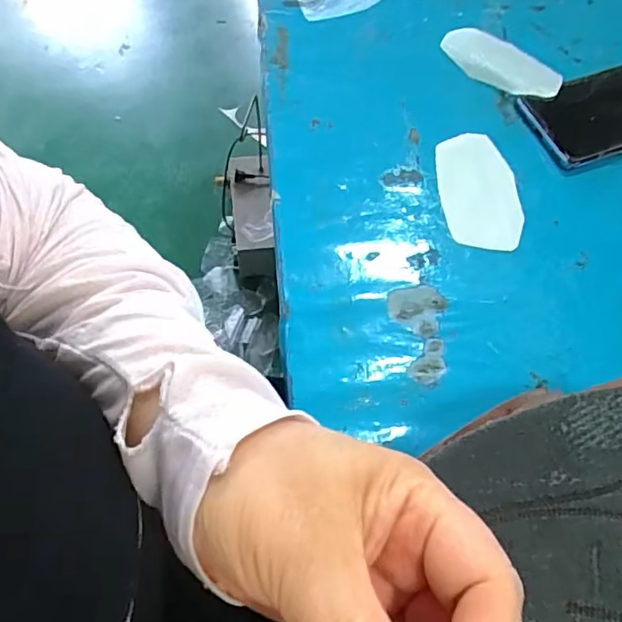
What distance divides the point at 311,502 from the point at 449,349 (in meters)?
0.20

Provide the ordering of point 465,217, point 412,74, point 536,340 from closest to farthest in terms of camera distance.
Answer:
1. point 536,340
2. point 465,217
3. point 412,74

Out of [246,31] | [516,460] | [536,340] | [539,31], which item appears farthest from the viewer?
[246,31]

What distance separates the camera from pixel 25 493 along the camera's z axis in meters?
0.17

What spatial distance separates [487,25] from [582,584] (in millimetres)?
438

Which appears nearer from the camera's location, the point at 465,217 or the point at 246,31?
the point at 465,217

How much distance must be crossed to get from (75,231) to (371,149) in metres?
0.22

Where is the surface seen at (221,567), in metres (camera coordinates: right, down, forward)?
(-0.025, 0.073, 0.156)

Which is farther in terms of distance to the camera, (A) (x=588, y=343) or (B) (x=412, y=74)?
(B) (x=412, y=74)

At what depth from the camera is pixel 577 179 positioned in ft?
1.32

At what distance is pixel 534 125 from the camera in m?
0.42

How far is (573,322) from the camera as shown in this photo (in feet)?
1.13

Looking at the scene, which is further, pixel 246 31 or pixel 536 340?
pixel 246 31

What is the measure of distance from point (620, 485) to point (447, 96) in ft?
1.02

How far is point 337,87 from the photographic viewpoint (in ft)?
1.38

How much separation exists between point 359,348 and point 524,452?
4.76 inches

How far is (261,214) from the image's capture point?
3.807ft

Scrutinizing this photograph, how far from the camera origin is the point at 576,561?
0.21 meters

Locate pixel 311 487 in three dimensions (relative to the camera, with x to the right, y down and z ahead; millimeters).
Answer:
(0, 49, 154)

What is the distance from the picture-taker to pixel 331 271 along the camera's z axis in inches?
13.82

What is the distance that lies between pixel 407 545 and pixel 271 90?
0.35 meters

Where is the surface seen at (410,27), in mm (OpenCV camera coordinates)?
(83, -236, 460)

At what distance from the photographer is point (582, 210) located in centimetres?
38.8
